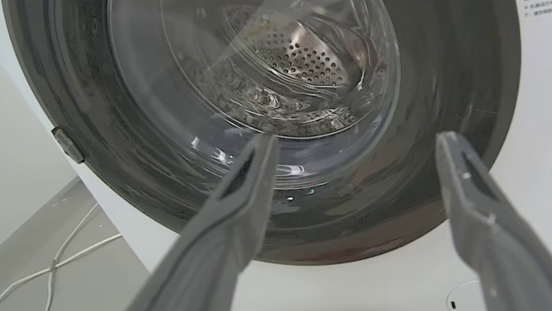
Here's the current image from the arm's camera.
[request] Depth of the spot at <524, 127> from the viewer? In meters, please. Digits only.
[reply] 0.361
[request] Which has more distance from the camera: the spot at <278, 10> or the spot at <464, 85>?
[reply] spot at <278, 10>
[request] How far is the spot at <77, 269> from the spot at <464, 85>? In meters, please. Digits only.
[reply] 1.158
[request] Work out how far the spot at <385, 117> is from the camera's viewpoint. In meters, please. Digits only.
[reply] 0.411
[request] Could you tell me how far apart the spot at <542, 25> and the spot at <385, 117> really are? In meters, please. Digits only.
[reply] 0.169
